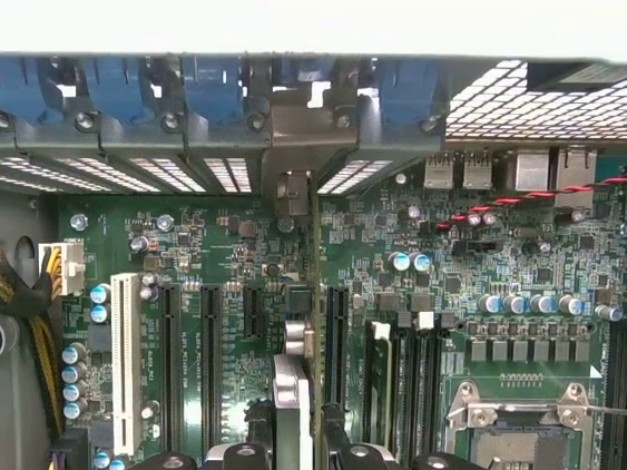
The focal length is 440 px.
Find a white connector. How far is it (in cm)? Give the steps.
Pixel: (125, 344)
Edge pixels: (126, 273), (126, 454)
Apparent size = 454 - 273 = 181 px
True size: about 8.6 cm
Depth = focal length * true size / apparent size = 440 * 8.6 / 181 = 20.9 cm
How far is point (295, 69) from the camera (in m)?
0.098
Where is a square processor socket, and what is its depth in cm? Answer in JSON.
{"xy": [522, 430], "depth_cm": 21.9}
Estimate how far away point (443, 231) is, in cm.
20.7
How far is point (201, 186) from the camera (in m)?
0.182
